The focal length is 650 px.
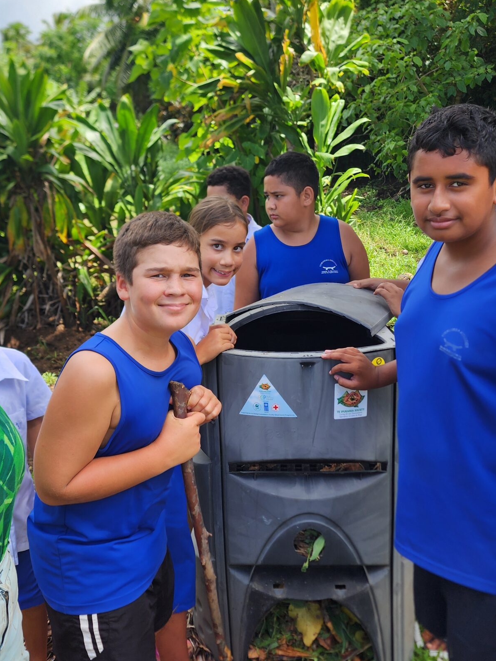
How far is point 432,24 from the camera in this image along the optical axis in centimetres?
684

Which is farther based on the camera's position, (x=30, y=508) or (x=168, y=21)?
(x=168, y=21)

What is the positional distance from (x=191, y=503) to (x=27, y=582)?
790 millimetres

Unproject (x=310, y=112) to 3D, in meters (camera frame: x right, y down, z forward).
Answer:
(0.55, -1.94, 5.83)

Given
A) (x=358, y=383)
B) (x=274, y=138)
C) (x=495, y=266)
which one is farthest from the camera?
(x=274, y=138)

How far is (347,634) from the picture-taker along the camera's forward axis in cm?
235

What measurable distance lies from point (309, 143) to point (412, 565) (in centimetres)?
449

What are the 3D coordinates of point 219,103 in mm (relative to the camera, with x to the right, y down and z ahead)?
(-252, -1955, 5626)

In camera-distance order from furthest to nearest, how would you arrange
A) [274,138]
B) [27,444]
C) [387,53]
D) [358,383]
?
1. [387,53]
2. [274,138]
3. [27,444]
4. [358,383]

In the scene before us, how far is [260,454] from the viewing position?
2.06 metres

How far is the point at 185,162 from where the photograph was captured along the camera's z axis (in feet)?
34.2

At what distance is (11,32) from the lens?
32355mm

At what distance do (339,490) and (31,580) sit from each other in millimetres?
1083

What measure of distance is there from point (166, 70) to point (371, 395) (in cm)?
473

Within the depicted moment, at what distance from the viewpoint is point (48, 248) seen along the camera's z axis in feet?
19.8

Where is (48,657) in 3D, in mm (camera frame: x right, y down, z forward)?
(-792, 1297, 2487)

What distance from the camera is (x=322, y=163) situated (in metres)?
5.40

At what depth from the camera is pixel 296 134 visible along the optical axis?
5.21 metres

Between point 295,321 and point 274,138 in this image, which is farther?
point 274,138

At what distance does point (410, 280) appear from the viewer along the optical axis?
199cm

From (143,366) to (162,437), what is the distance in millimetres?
176

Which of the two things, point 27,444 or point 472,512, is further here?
point 27,444

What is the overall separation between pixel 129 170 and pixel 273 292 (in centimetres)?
379
